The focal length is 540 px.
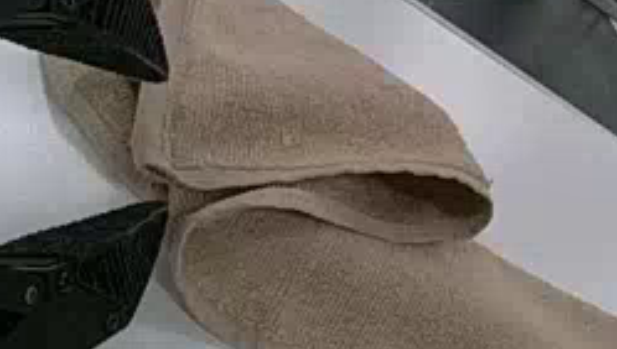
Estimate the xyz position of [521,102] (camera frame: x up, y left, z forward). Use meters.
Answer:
(0.068, -0.202, 0.490)

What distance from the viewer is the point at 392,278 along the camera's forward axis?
22.2 centimetres

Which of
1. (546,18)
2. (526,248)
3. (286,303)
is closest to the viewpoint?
(286,303)

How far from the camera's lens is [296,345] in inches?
8.05

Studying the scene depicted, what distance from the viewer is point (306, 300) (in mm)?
212

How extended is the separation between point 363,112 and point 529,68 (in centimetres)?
324.7

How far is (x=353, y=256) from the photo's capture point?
0.729 ft

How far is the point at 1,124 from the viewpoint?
217 millimetres

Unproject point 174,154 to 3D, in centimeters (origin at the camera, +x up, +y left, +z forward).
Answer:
(0.8, 5.1, 21.2)

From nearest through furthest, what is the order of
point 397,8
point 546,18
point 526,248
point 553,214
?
point 526,248, point 553,214, point 397,8, point 546,18

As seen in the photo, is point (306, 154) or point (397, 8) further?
point (397, 8)

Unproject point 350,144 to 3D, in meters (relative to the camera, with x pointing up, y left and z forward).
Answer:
(0.013, -0.019, 0.232)

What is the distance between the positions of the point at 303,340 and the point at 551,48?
4002mm

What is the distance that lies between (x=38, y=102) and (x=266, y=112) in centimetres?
9.6

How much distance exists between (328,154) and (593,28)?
5492 mm

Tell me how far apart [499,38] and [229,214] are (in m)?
3.397

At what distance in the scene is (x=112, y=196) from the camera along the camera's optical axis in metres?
0.218

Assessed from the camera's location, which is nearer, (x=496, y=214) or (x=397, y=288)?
(x=397, y=288)

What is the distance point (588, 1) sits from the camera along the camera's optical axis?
18.497 feet

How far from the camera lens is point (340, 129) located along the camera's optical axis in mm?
232

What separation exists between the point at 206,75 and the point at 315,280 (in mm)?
95

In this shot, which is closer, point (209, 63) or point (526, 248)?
point (209, 63)

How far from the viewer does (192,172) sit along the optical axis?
0.694 ft
